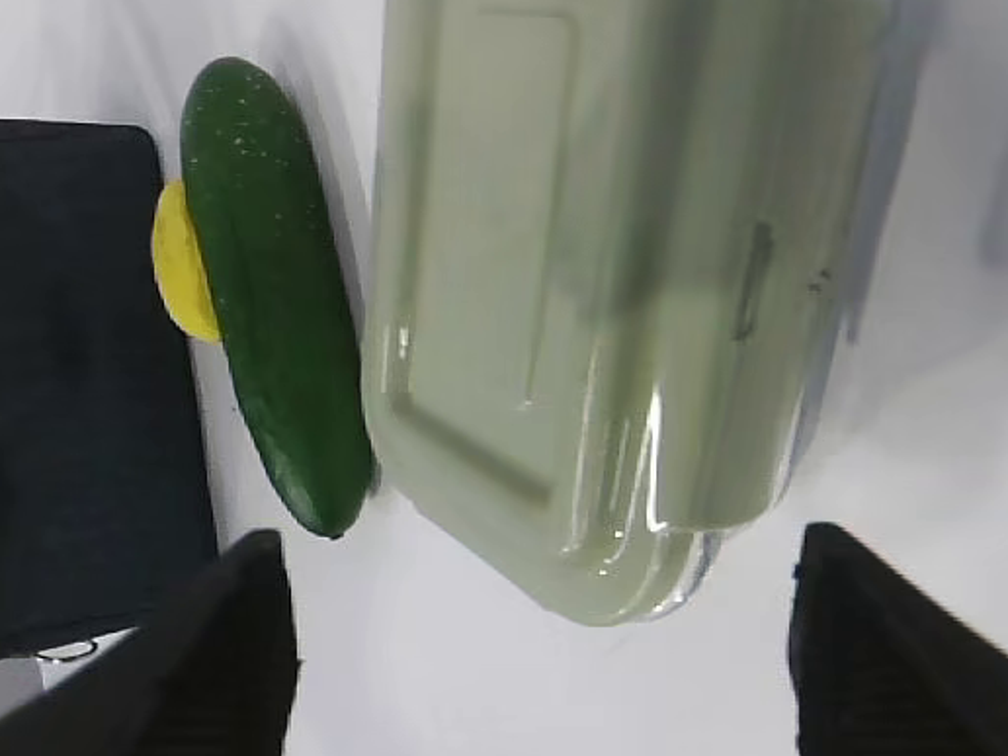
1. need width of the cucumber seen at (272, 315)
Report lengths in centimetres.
4.3 centimetres
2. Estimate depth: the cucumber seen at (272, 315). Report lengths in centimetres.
The depth is 31.9 centimetres.
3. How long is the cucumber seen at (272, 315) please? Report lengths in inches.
I make the cucumber seen at (272, 315) about 6.8 inches.
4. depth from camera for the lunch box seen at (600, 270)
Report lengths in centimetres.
It's about 15.6 centimetres away.
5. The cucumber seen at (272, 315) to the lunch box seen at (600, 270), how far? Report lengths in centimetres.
I get 19.1 centimetres.
